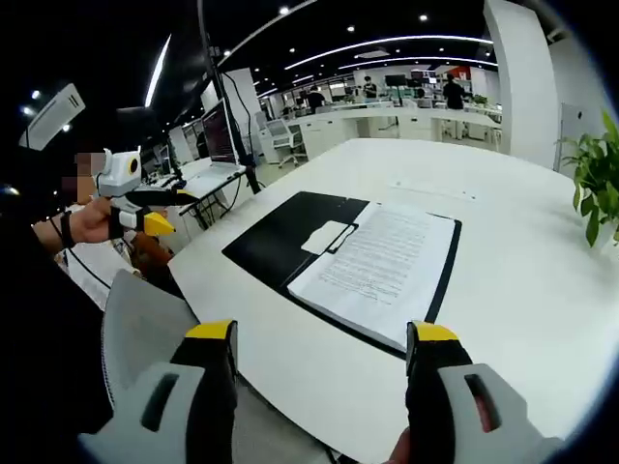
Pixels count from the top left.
**I need the actual distance from the pages located at (387, 262) to the spot at (340, 83), not the on-screen one. I need it in centimetres.**
616.7

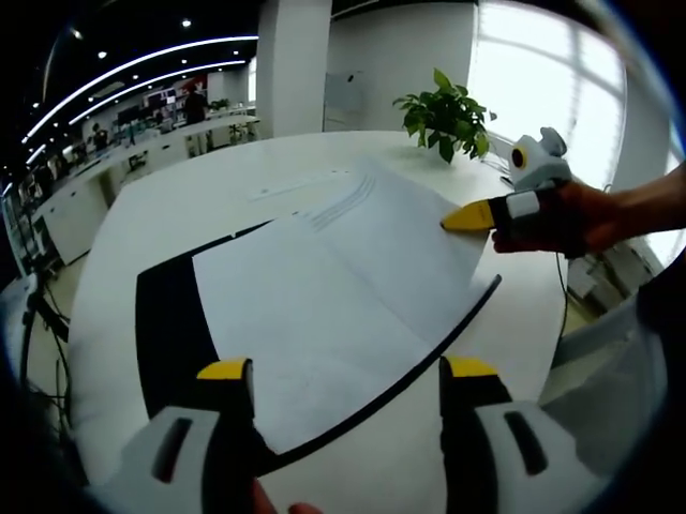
**I need the actual distance from the potted plant located at (445, 111) to the spot at (349, 324), not the on-screen one. I need it in centimetres.**
82.3

